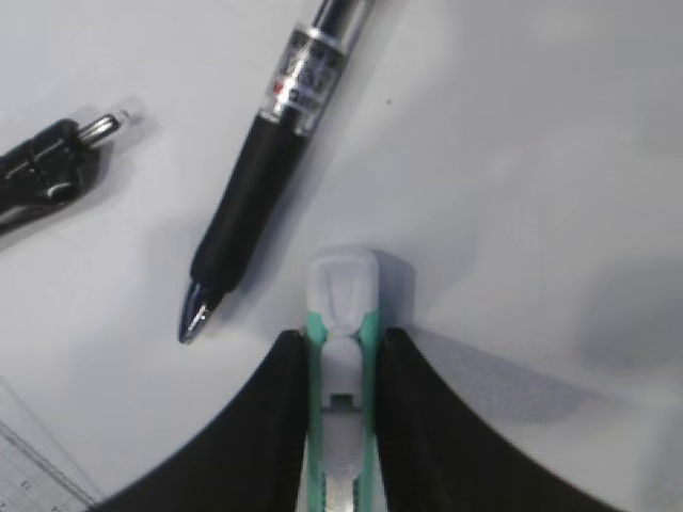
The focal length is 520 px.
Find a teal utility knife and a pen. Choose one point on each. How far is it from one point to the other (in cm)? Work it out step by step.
Teal utility knife: at (343, 292), depth ≈ 10.8 cm
Pen: at (306, 75), depth ≈ 10.2 cm
Offset in the image plane ≈ 4.4 cm
Depth offset = 10.8 - 10.2 = 0.6 cm
Distance = √(offset in the image plane² + depth offset²) = √(4.4² + 0.6²) = 4.4 cm
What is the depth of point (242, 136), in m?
0.115
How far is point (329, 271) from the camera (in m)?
0.109
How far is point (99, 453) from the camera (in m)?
0.132
